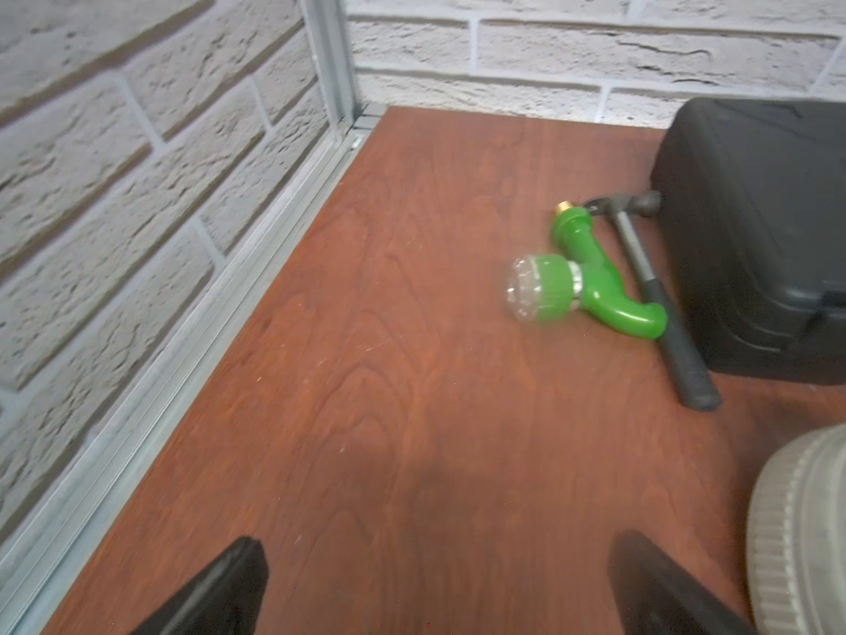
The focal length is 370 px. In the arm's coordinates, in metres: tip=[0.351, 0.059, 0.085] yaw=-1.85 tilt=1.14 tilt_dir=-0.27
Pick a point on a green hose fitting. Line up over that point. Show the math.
Green hose fitting: at (553, 285)
Where the gripper would land: (450, 589)
Error right in the image: about 0.064 m
Error up in the image: about 0.138 m
Image right, in the arm's axes = (cos(yaw), sin(yaw)) = (cos(-1.85), sin(-1.85)) = (-0.276, -0.961)
Image up, in the arm's axes = (-sin(yaw), cos(yaw)) = (0.961, -0.276)
Move = error right * image right + error up * image up = 0.064 * (-0.276, -0.961) + 0.138 * (0.961, -0.276) = (0.115, -0.100) m
Target = tip + move = (0.351, 0.059) + (0.115, -0.100) = (0.466, -0.041) m
Distance to move = sqrt(0.115^2 + (-0.100)^2) = 0.152 m
Lined up to begin with (within 0.02 m)? 0.152 >= 0.02, so no
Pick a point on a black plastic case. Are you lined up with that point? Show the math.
Black plastic case: at (815, 219)
Where the gripper would land: (450, 589)
Error right in the image: about 0.186 m
Error up in the image: about 0.135 m
Image right, in the arm's axes = (cos(yaw), sin(yaw)) = (cos(-1.85), sin(-1.85)) = (-0.276, -0.961)
Image up, in the arm's axes = (-sin(yaw), cos(yaw)) = (0.961, -0.276)
Move = error right * image right + error up * image up = 0.186 * (-0.276, -0.961) + 0.135 * (0.961, -0.276) = (0.078, -0.216) m
Target = tip + move = (0.351, 0.059) + (0.078, -0.216) = (0.429, -0.157) m
Distance to move = sqrt(0.078^2 + (-0.216)^2) = 0.230 m
Lined up (within 0.02 m)? 0.230 >= 0.02, so no
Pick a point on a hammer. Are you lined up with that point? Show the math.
Hammer: at (695, 387)
Where the gripper would land: (450, 589)
Error right in the image: about 0.134 m
Error up in the image: about 0.082 m
Image right, in the arm's axes = (cos(yaw), sin(yaw)) = (cos(-1.85), sin(-1.85)) = (-0.276, -0.961)
Image up, in the arm's axes = (-sin(yaw), cos(yaw)) = (0.961, -0.276)
Move = error right * image right + error up * image up = 0.134 * (-0.276, -0.961) + 0.082 * (0.961, -0.276) = (0.042, -0.151) m
Target = tip + move = (0.351, 0.059) + (0.042, -0.151) = (0.393, -0.092) m
Distance to move = sqrt(0.042^2 + (-0.151)^2) = 0.157 m
Lined up (within 0.02 m)? 0.157 >= 0.02, so no
